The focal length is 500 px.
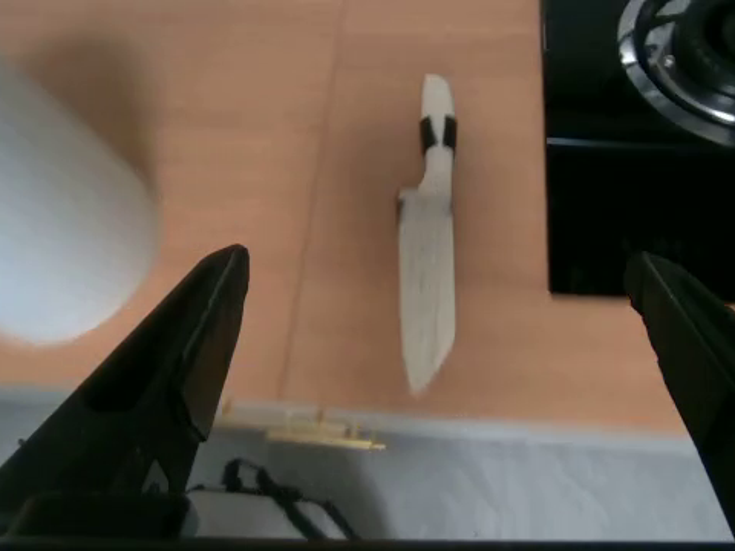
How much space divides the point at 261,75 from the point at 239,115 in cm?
5.2

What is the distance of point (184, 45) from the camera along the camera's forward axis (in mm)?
528

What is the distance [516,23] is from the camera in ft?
1.63

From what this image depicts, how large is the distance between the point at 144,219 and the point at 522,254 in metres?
0.31

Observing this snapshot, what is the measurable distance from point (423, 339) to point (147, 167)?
301mm

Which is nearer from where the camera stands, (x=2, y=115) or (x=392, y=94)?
(x=2, y=115)

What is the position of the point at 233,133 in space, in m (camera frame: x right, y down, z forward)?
(-0.125, -0.133, 0.476)

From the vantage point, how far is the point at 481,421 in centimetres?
35.1

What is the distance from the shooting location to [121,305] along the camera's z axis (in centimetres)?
40.6

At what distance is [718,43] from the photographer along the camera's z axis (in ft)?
1.41

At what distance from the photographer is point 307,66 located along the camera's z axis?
19.71 inches

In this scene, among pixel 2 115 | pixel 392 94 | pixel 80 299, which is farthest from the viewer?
pixel 392 94

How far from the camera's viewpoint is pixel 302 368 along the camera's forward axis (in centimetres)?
38.0

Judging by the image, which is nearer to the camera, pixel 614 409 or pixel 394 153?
pixel 614 409

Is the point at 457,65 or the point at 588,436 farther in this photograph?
the point at 457,65

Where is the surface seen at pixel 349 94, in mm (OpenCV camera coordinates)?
(-17, -176, 482)

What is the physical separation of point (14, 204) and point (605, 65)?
1.592 feet

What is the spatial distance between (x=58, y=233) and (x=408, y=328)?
0.24 metres

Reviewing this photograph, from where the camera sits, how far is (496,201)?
0.42 metres

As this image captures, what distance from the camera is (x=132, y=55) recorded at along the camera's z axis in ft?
1.75

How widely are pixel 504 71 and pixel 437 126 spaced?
0.11 m

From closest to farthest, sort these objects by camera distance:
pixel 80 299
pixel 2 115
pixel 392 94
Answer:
pixel 2 115 < pixel 80 299 < pixel 392 94

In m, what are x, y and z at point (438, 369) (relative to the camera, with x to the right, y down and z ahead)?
(0.053, 0.070, 0.367)
